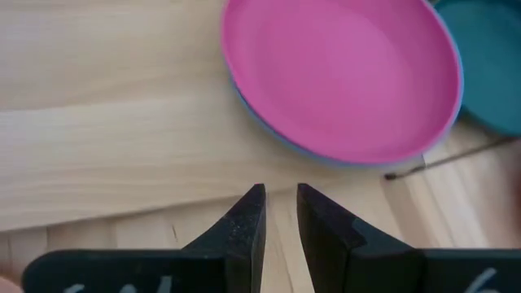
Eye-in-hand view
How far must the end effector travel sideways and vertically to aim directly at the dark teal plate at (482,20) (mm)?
right 273, up 90
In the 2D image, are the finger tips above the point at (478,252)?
yes
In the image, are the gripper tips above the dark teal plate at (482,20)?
no
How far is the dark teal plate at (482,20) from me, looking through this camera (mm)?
335
